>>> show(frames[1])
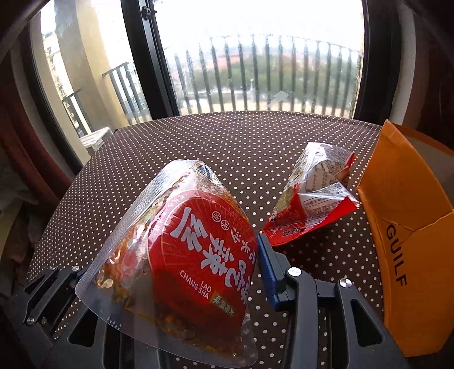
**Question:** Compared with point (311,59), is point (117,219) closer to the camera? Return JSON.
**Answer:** {"result": true}

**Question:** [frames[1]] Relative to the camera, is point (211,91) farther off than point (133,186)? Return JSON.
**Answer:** {"result": true}

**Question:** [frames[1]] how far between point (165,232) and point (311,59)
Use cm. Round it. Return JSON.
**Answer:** {"result_cm": 67}

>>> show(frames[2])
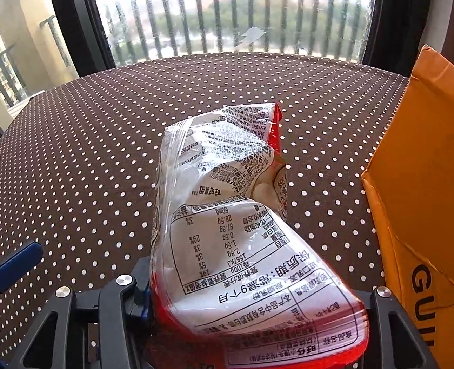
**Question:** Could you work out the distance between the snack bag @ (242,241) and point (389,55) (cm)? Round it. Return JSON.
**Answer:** {"result_cm": 63}

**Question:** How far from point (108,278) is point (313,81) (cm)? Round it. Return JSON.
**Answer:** {"result_cm": 33}

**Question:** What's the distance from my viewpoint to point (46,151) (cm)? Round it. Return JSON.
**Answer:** {"result_cm": 22}

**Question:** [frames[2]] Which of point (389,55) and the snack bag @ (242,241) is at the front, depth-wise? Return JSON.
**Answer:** {"result": "snack bag @ (242,241)"}

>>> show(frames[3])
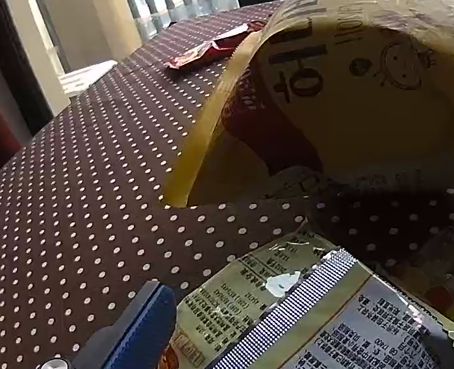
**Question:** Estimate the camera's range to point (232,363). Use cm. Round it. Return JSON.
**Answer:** {"result_cm": 11}

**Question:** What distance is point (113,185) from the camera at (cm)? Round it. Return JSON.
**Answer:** {"result_cm": 27}

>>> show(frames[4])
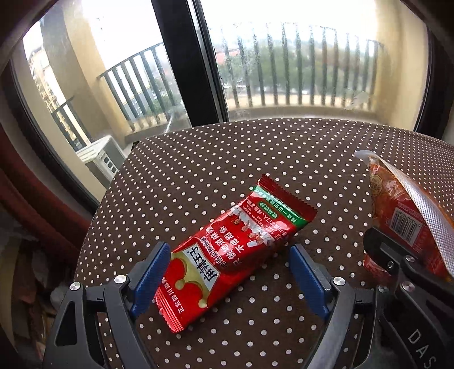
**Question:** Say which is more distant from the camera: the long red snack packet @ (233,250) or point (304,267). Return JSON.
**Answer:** {"result": "long red snack packet @ (233,250)"}

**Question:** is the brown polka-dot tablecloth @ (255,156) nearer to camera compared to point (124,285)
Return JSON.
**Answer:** {"result": false}

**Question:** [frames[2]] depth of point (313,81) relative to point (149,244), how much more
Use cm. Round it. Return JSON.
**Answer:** {"result_cm": 12}

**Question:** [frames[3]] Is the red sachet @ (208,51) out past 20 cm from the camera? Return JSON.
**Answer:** {"result": true}

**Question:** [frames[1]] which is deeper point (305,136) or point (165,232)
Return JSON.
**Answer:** {"result": "point (305,136)"}

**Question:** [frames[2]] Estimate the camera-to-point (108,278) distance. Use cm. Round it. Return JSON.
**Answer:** {"result_cm": 13}

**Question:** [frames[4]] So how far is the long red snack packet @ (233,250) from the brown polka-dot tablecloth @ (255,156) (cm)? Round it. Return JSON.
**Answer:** {"result_cm": 11}

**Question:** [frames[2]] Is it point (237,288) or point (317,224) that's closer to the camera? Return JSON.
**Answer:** {"result": "point (237,288)"}

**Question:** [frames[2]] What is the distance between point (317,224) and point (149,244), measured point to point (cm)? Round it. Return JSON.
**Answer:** {"result_cm": 12}

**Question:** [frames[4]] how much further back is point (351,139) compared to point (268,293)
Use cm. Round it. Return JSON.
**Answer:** {"result_cm": 8}

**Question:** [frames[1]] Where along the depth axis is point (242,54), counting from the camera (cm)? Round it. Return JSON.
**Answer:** {"result_cm": 45}

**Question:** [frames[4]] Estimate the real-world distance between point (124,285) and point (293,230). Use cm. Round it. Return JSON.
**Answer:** {"result_cm": 11}

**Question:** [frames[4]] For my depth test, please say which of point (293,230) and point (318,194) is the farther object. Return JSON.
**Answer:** {"result": "point (318,194)"}

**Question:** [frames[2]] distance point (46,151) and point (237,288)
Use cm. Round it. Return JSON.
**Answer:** {"result_cm": 30}

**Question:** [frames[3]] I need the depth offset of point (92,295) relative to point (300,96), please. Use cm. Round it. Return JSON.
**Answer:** {"result_cm": 4}

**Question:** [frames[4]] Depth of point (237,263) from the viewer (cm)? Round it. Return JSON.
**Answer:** {"result_cm": 11}

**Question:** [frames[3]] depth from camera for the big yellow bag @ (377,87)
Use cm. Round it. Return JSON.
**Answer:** {"result_cm": 14}

